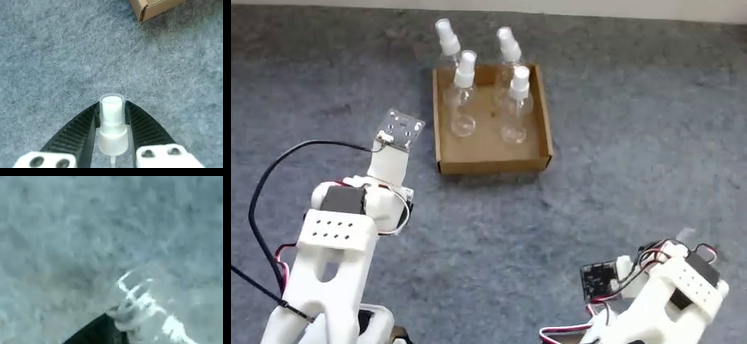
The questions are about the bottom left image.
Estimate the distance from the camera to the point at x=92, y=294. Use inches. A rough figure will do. approximately 5 inches
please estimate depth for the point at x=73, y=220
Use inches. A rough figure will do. approximately 4 inches
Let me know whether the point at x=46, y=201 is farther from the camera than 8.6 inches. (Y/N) N
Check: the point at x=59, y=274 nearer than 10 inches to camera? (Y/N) Y
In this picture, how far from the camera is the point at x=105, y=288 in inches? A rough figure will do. approximately 5 inches
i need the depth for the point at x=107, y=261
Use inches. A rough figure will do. approximately 5 inches
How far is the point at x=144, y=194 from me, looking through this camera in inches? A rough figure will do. approximately 4 inches
